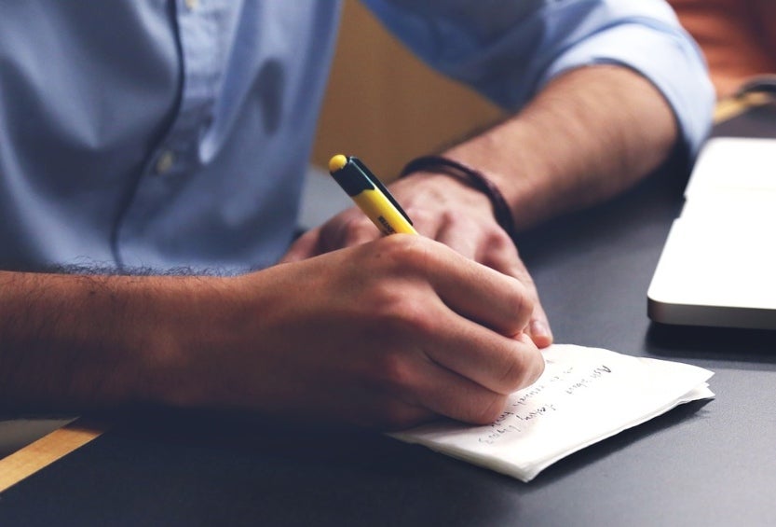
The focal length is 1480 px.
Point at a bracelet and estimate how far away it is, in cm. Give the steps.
Position in the image: (471, 180)
Endpoints: (421, 156), (516, 229)
Size in the image = √((516 − 421)² + (229 − 156)²) = 120 px
Real size ≈ 6.0 cm
Distance = focal length × real size ÷ size in the image = 1480 × 6.0 ÷ 120 = 74.0 cm
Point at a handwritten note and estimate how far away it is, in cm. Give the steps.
Position in the image: (567, 409)
Endpoints: (394, 436), (710, 372)
Size in the image = √((710 − 394)² + (436 − 372)²) = 322 px
Real size ≈ 11.9 cm
Distance = focal length × real size ÷ size in the image = 1480 × 11.9 ÷ 322 = 54.7 cm
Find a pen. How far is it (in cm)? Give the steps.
Position in the image: (370, 195)
Endpoints: (333, 157), (407, 233)
Size in the image = √((407 − 333)² + (233 − 157)²) = 106 px
Real size ≈ 4.1 cm
Distance = focal length × real size ÷ size in the image = 1480 × 4.1 ÷ 106 = 57.2 cm
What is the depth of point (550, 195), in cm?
75.4
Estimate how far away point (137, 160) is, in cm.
79.0
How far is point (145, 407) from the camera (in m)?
0.564
